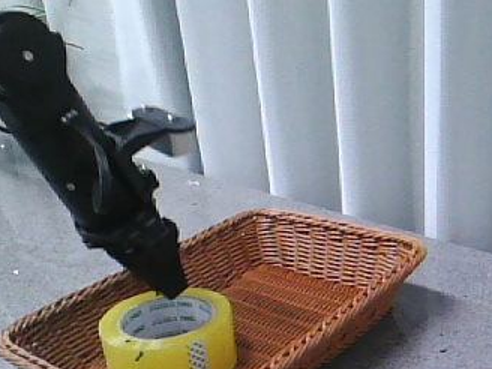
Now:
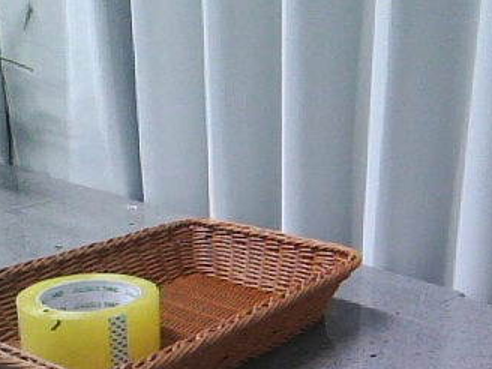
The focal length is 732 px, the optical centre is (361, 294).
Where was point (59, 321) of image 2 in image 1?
[141, 352]
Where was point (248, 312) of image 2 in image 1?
[318, 329]
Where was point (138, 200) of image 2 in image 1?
[199, 173]
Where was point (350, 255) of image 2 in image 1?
[414, 247]
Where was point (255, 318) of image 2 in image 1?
[326, 334]
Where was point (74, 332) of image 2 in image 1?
[156, 360]
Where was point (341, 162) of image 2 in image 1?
[398, 131]
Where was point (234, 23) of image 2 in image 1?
out of view
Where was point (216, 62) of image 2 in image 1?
[263, 36]
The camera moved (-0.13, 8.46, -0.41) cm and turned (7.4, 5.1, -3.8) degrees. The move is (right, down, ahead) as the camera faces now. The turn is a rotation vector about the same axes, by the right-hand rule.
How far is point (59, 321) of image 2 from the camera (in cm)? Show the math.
Same point in image 1: (141, 352)
Lens distortion: small
Corrected for the turn = (141, 352) rotated by (-7.4, -5.1, 3.8) degrees = (56, 434)
Disparity in y = 434 − 321 = 113 px
Pixels from centre = 434 − 294 = 140 px
Depth = (focal length × move down − pixels from centre × move ahead) ÷ disparity = (732 × 8.46 − 140 × (-0.41)) ÷ 113 = (6192.72 − (-57.4)) ÷ 113 = 6250.12 ÷ 113 = 55.3 cm
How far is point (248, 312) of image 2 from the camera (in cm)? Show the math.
Same point in image 1: (318, 329)
Lens distortion: small
Corrected for the turn = (318, 329) rotated by (-7.4, -5.1, 3.8) degrees = (245, 420)
Disparity in y = 420 − 312 = 108 px
Pixels from centre = 420 − 294 = 126 px
Depth = (focal length × move down − pixels from centre × move ahead) ÷ disparity = (732 × 8.46 − 126 × (-0.41)) ÷ 108 = (6192.72 − (-51.66)) ÷ 108 = 6244.38 ÷ 108 = 57.8 cm
